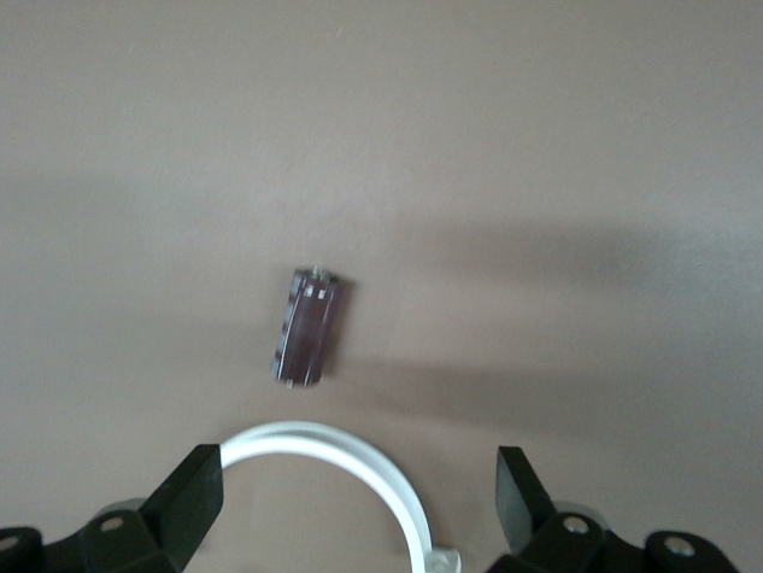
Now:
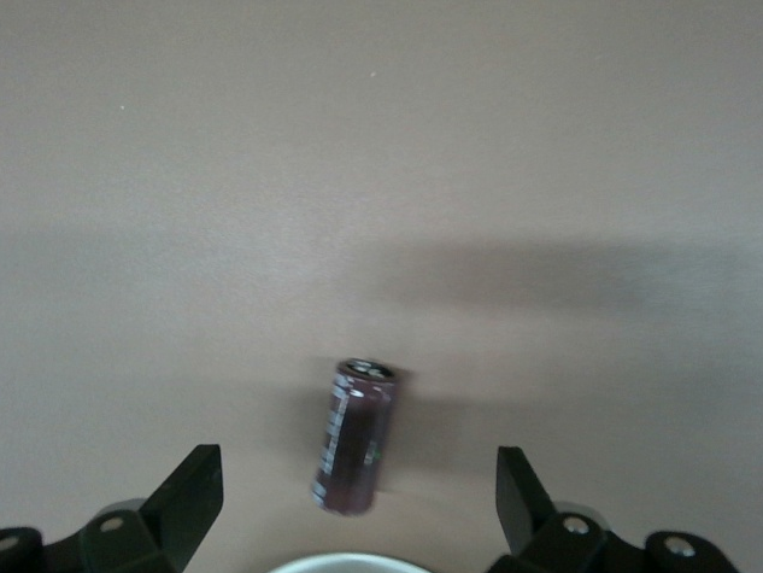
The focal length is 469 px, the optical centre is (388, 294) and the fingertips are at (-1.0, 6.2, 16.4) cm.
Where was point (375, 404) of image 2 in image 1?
[322, 301]
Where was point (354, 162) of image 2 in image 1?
[321, 107]
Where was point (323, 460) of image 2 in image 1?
[279, 342]
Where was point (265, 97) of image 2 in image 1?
[250, 45]
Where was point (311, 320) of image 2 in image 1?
[279, 236]
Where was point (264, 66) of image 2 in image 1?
[251, 18]
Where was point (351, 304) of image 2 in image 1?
[313, 226]
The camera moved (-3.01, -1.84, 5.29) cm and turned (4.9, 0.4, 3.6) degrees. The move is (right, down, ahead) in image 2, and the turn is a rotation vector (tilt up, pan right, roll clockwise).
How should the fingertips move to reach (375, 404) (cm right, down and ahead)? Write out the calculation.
Match in image 1: (322, 301)
Lens distortion: small
Corrected for the turn = (322, 301) rotated by (-4.9, -0.4, -3.6) degrees = (320, 346)
Shift in y = 346 - 404 = -58 px
Pixels from centre = 346 - 294 = 52 px
Depth = (focal length * move down - pixels from centre * move ahead) / shift = (469 * (-1.84) - 52 * 5.29) / (-58) = (-862.96 - 275.08) / (-58) = -1138.04 / (-58) = 19.6 cm
Right of the camera = (x - centre x) * depth / focal length = (375 - 388) * 19.6 / 469 = -0.5 cm
Down from the camera = (y - centre y) * depth / focal length = (404 - 294) * 19.6 / 469 = 4.6 cm
From the fingertips = (right, down, depth) - fingertips = (-0.5, 4.6, 19.6) - (-1.0, 6.2, 16.4) = (0.5, -1.6, 3.2) cm
Would closing now pinch that exact spot? no
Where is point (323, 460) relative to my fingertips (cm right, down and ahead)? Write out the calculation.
Match in image 1: (279, 342)
Lens distortion: small
Corrected for the turn = (279, 342) rotated by (-4.9, -0.4, -3.6) degrees = (279, 390)
Shift in y = 390 - 460 = -70 px
Pixels from centre = 390 - 294 = 96 px
Depth = (focal length * move down - pixels from centre * move ahead) / shift = (469 * (-1.84) - 96 * 5.29) / (-70) = (-862.96 - 507.84) / (-70) = -1370.8 / (-70) = 19.6 cm
Right of the camera = (x - centre x) * depth / focal length = (323 - 388) * 19.6 / 469 = -2.7 cm
Down from the camera = (y - centre y) * depth / focal length = (460 - 294) * 19.6 / 469 = 6.9 cm
From the fingertips = (right, down, depth) - fingertips = (-2.7, 6.9, 19.6) - (-1.0, 6.2, 16.4) = (-1.7, 0.7, 3.2) cm
Would closing now pinch that exact spot? no
